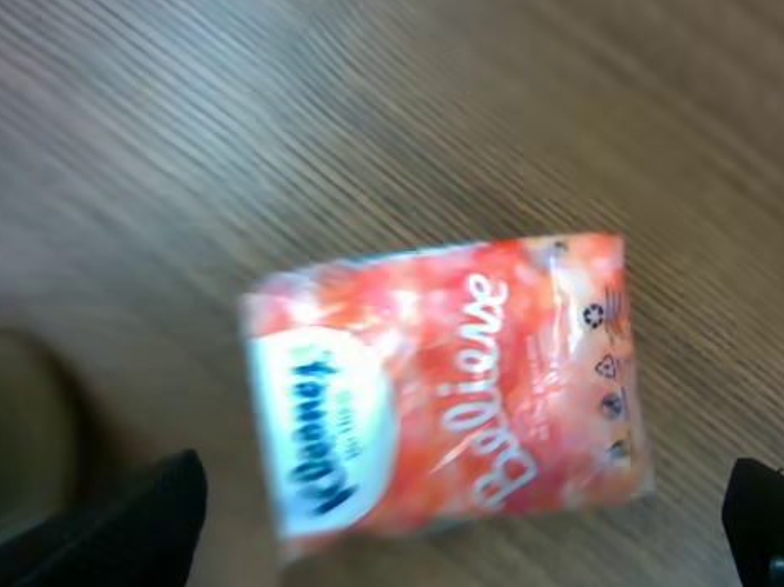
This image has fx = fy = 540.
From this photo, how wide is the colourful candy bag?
50 millimetres
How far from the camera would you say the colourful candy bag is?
98 millimetres
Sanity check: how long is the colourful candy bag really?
71 millimetres
